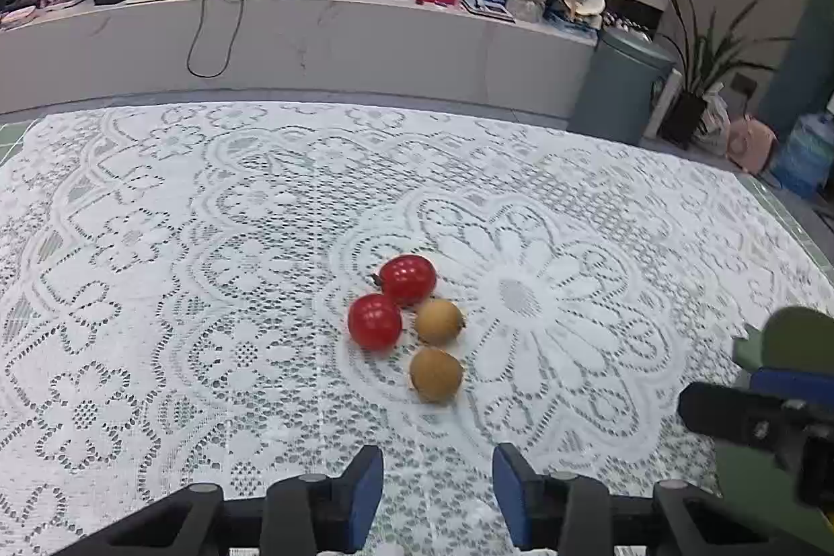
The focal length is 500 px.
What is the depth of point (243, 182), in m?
0.36
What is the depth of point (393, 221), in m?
0.36
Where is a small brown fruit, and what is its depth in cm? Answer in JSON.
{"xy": [433, 371], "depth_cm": 26.0}
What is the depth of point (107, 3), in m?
1.03
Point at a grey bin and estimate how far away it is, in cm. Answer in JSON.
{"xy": [627, 68], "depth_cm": 127.9}
